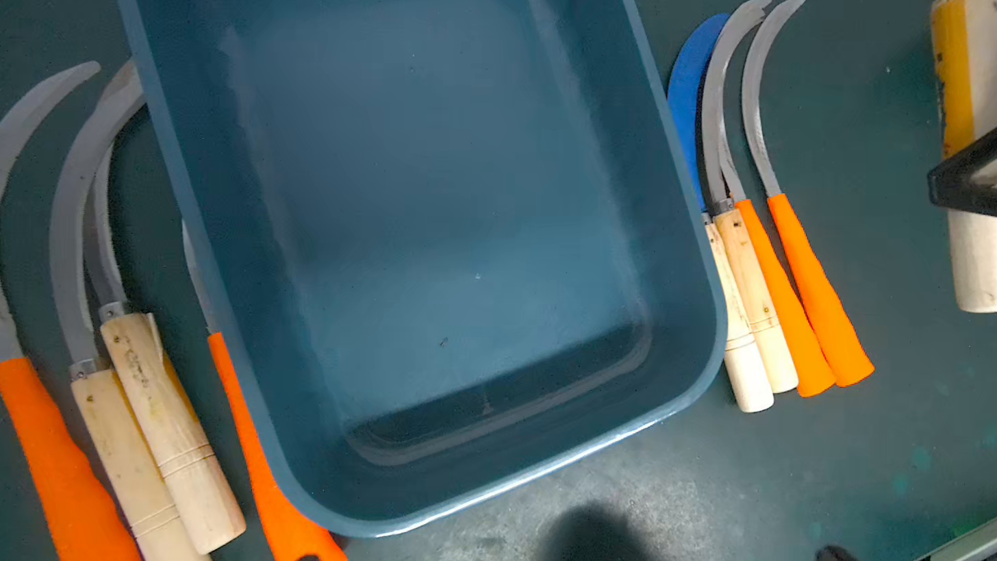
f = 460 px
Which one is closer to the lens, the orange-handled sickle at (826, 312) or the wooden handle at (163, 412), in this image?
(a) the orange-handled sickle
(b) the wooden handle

(b) the wooden handle

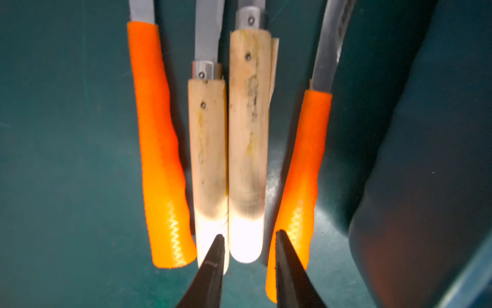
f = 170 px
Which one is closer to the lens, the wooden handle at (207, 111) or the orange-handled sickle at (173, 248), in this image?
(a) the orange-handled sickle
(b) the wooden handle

(b) the wooden handle

